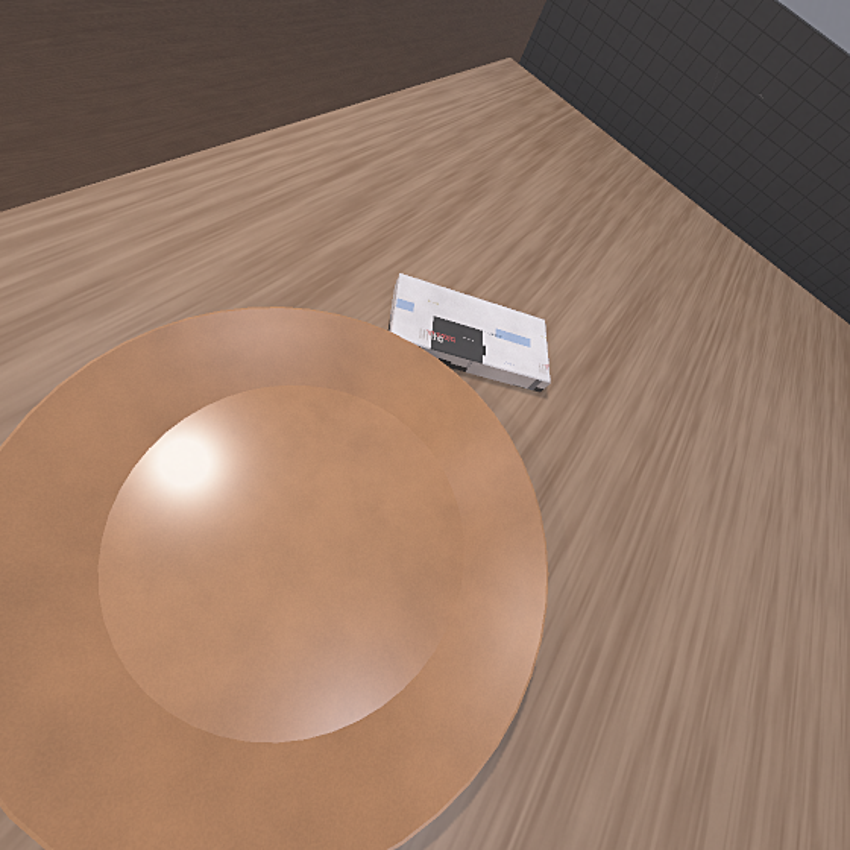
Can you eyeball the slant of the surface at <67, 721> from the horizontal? 32°
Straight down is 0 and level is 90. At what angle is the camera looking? 34°
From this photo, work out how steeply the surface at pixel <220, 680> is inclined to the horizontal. 0°
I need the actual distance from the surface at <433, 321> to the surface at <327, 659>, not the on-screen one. 7.7 inches
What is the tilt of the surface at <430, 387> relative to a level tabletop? 32°
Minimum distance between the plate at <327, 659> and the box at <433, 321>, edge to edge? 0.5 inches
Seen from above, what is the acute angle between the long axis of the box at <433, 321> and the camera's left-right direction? 4°
